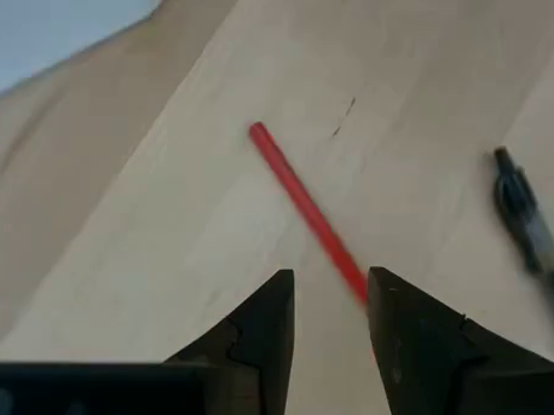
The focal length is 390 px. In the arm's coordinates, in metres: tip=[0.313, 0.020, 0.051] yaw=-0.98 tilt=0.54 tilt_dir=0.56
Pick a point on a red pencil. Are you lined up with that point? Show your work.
Red pencil: at (313, 219)
Going straight down, the gripper lands at: (307, 293)
Gap right in the image ≈ 0.002 m
Gap up in the image ≈ 0.032 m
Image right, in the arm's axes = (cos(yaw), sin(yaw)) = (cos(-0.98), sin(-0.98)) = (0.557, -0.830)
Image up, in the arm's axes = (-sin(yaw), cos(yaw)) = (0.830, 0.557)
Move = gap right * image right + gap up * image up = 0.002 * (0.557, -0.830) + 0.032 * (0.830, 0.557) = (0.028, 0.016) m
New position = tip + move = (0.313, 0.020) + (0.028, 0.016) = (0.341, 0.036) m
Length of the move = sqrt(0.028^2 + 0.016^2) = 0.032 m
Lined up (within 0.02 m)? 0.032 >= 0.02, so no
